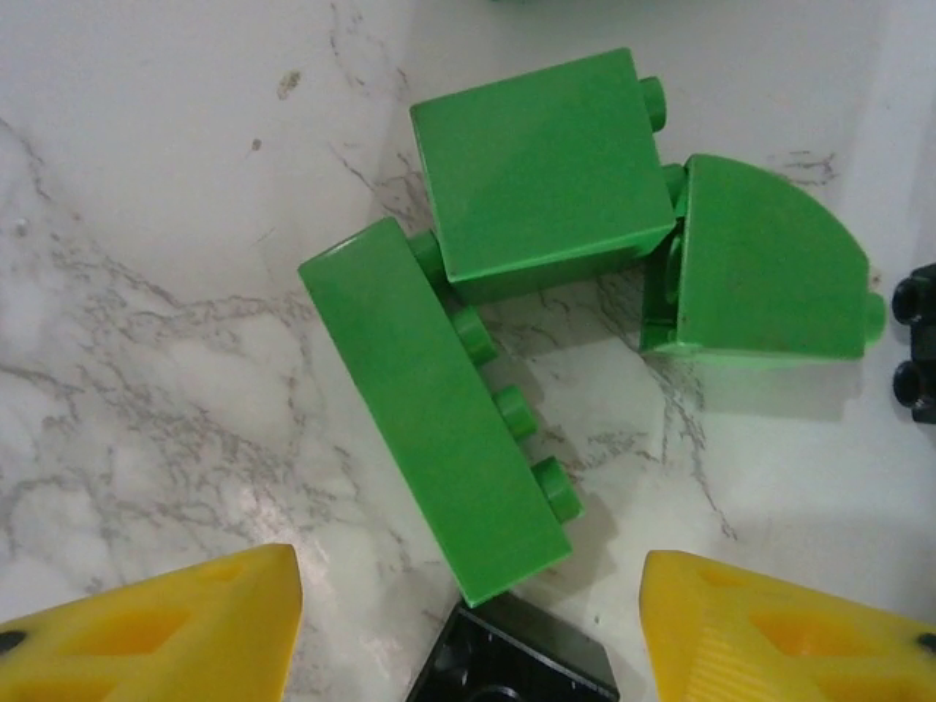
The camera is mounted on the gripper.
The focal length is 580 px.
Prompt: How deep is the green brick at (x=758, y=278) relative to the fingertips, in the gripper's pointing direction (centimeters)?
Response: 1.8 centimeters.

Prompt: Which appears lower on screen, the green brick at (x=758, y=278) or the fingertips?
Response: The fingertips.

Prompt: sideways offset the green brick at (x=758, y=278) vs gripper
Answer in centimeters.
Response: 4.5 centimeters to the right.

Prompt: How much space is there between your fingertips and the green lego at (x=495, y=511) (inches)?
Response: 0.5 inches.

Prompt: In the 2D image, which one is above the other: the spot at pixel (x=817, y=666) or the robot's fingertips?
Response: The robot's fingertips.

